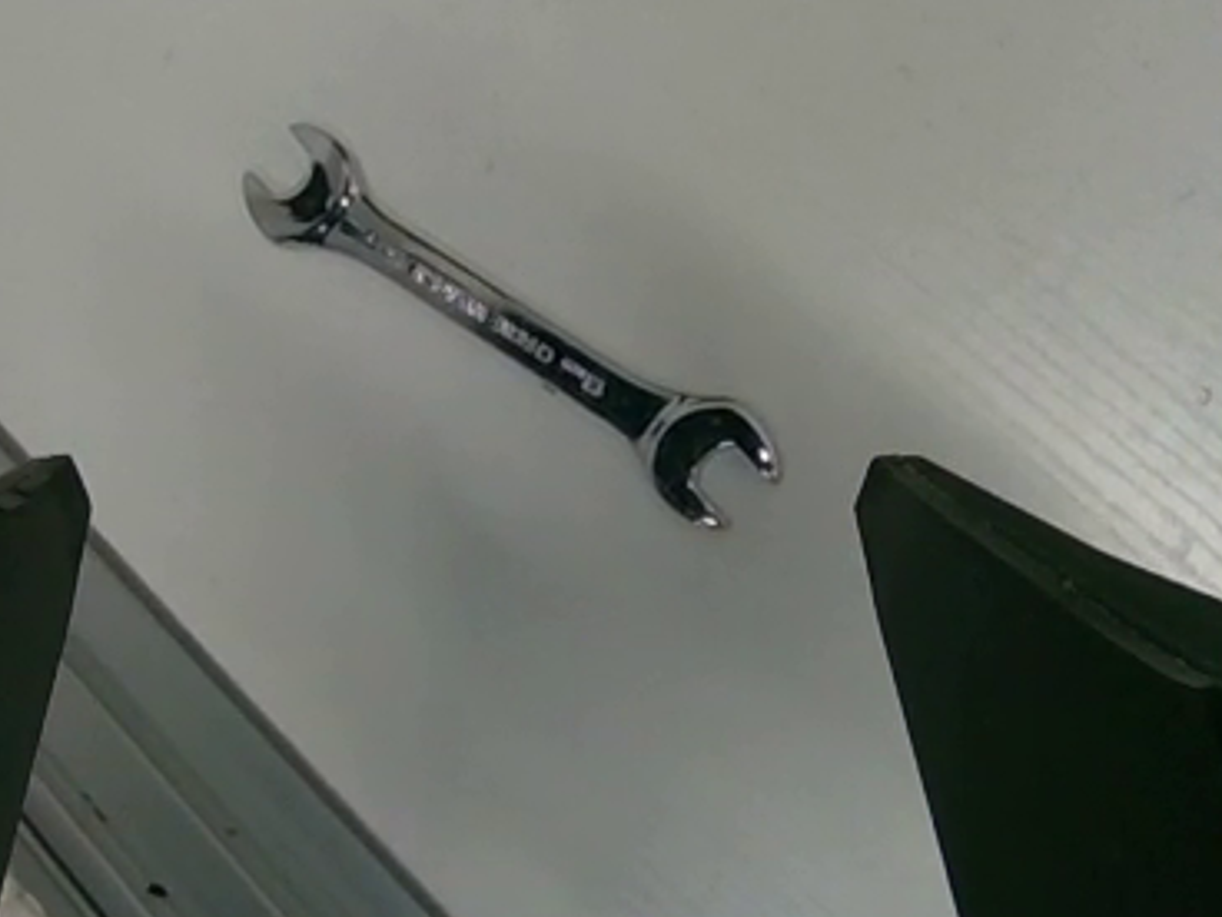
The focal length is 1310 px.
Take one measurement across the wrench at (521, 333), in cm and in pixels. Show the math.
Real size: about 12.5 cm
Edge pixels: (303, 185), (705, 457)
Apparent size = sqrt((705 - 303)^2 + (457 - 185)^2) = 485 px
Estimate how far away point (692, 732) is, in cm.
29.1
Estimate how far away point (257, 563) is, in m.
0.334
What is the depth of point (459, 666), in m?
0.312
